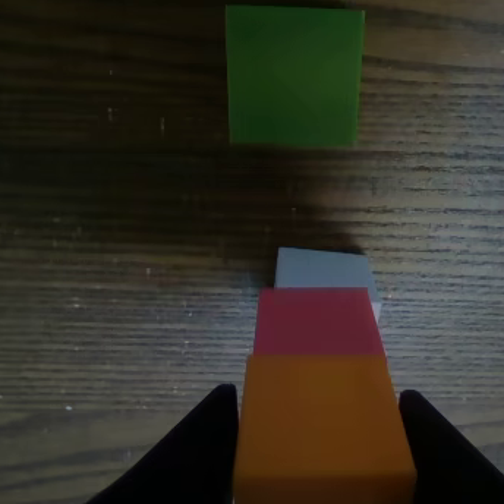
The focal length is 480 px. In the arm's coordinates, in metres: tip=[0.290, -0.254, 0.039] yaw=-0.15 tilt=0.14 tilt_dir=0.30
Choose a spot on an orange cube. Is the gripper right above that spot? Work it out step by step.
Orange cube: pixel (323, 446)
Where the gripper would land: (301, 295)
Gap right in the image ≈ 0.001 m
Gap up in the image ≈ 0.015 m (as if seen from straight overhead; perspective puts the point's pixel below the landing spot)
Image right, in the arm's axes = (cos(yaw), sin(yaw)) = (cos(-0.15), sin(-0.15)) = (0.989, -0.149)
Image up, in the arm's axes = (-sin(yaw), cos(yaw)) = (0.149, 0.989)
Move = gap right × image right + gap up × image up = 0.001 × (0.989, -0.149) + 0.015 × (0.149, 0.989) = (0.003, 0.015) m
Goal = tip + move = (0.290, -0.254) + (0.003, 0.015) = (0.293, -0.239) m
Length of the move = √(0.003² + 0.015²) = 0.015 m
Lined up (within 0.02 m)? 0.015 < 0.02, so yes
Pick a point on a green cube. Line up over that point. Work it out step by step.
Green cube: pixel (293, 44)
Where the gripper would land: (301, 295)
Gap right in the image ≈ 0.000 m
Gap up in the image ≈ 0.070 m
Image right, in the arm's axes = (cos(yaw), sin(yaw)) = (cos(-0.15), sin(-0.15)) = (0.989, -0.149)
Image up, in the arm's axes = (-sin(yaw), cos(yaw)) = (0.149, 0.989)
Move = gap right × image right + gap up × image up = 0.000 × (0.989, -0.149) + 0.070 × (0.149, 0.989) = (0.010, 0.069) m
Goal = tip + move = (0.290, -0.254) + (0.010, 0.069) = (0.300, -0.185) m
Length of the move = √(0.010² + 0.069²) = 0.070 m
Already lined up (within 0.02 m)? 0.070 ≥ 0.02, so no
